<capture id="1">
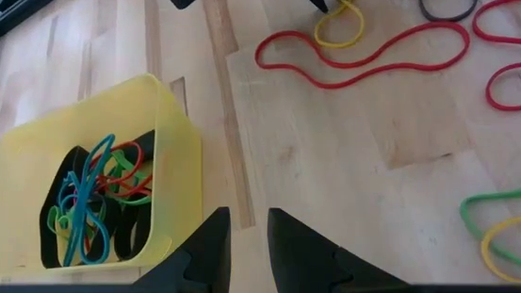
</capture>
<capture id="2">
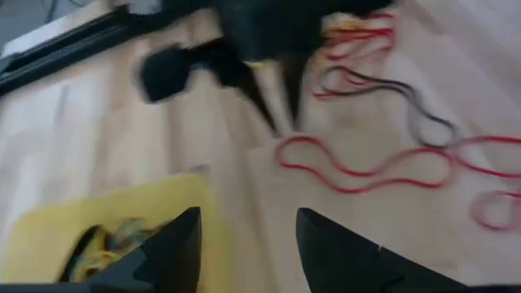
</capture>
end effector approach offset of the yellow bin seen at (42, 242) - 147 millimeters.
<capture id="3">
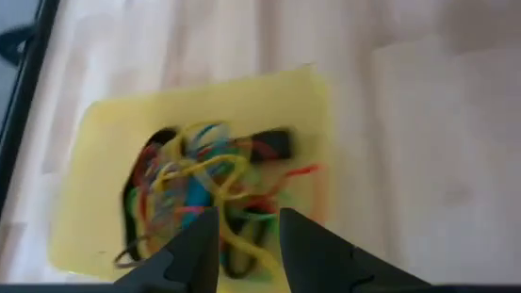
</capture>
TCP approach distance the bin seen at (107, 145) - 146 millimeters.
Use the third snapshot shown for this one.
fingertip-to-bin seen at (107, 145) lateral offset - 106 millimeters to the left.
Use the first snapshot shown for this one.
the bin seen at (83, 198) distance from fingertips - 162 millimeters.
